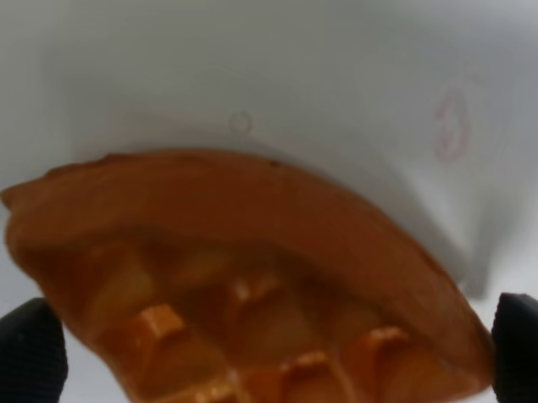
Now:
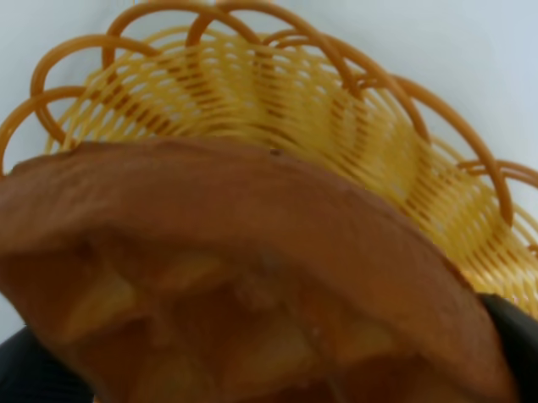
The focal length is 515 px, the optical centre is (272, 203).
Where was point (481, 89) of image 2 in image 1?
out of view
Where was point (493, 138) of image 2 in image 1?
out of view
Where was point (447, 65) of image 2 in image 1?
out of view
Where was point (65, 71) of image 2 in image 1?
out of view
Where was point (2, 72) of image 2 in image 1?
out of view
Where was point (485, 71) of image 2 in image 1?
out of view
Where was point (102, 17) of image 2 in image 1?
out of view
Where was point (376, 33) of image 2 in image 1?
out of view
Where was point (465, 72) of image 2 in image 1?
out of view
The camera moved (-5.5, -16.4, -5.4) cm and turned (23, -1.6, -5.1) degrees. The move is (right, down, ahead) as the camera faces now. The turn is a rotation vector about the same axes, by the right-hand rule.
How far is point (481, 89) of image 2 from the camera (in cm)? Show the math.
In image 1: out of view, so can't triangulate
Estimated depth ≈ 15.8 cm
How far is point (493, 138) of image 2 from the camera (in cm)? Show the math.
In image 1: out of view, so can't triangulate
Estimated depth ≈ 15.7 cm
